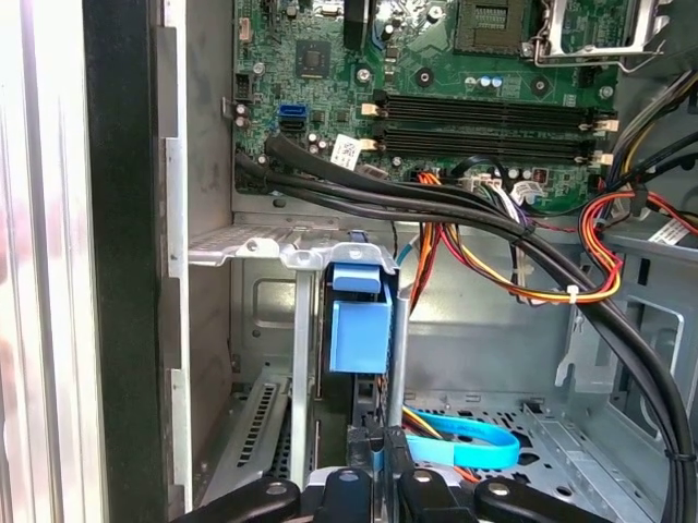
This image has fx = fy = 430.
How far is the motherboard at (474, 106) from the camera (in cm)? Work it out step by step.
True span ~ 24.2 cm
Edge pixels: (235, 106), (612, 106)
Span in pixels = 612 - 235 = 377 px
Distance from the camera = focal length * true span / span in pixels = 430 * 24.2 / 377 = 27.6 cm
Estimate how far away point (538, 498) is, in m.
0.101
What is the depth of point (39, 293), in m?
0.133
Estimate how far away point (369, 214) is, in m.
0.217
